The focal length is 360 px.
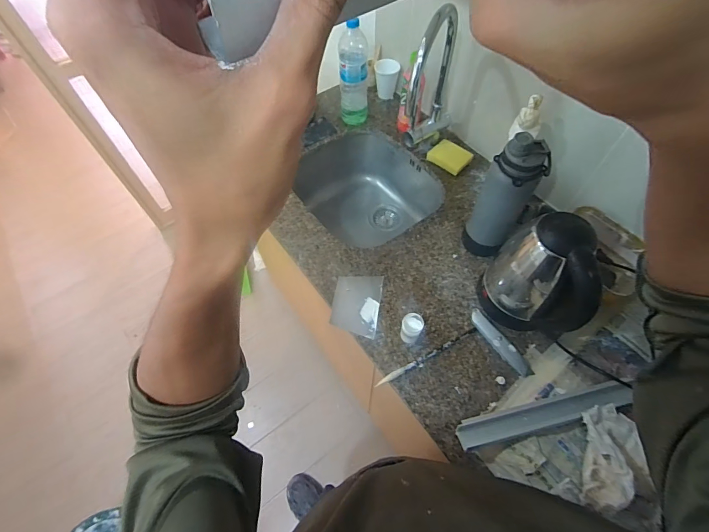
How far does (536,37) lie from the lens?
99mm

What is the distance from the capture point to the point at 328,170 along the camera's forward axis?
3.871 ft

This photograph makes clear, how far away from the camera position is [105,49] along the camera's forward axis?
0.099 meters

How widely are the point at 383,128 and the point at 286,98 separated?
100.2 cm

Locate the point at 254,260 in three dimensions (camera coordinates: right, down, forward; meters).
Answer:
(-0.518, -0.027, 1.852)

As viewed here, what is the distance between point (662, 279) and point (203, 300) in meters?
0.305

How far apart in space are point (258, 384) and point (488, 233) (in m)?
1.211

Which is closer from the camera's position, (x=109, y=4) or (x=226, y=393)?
(x=109, y=4)

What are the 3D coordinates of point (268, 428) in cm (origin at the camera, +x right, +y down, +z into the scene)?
(-36.2, 68.4, 149.9)

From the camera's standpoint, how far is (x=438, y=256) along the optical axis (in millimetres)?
826

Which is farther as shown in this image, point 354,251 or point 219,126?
point 354,251

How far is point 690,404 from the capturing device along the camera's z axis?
9.05 inches

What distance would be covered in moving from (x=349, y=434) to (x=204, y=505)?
128.4 centimetres

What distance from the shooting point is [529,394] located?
0.648 metres

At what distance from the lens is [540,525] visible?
0.902 ft

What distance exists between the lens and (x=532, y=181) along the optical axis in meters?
0.612

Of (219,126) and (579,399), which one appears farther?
(579,399)

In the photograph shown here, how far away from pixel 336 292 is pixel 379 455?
2.960ft

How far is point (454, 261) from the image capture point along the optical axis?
0.818 m

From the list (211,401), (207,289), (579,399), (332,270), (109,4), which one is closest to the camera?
(109,4)

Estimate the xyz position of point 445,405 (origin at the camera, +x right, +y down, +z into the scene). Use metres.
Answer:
(0.168, 0.257, 0.657)

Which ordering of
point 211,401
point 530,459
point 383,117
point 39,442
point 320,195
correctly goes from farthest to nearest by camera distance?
point 39,442 > point 320,195 > point 383,117 > point 530,459 > point 211,401

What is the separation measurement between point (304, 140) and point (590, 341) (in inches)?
33.34
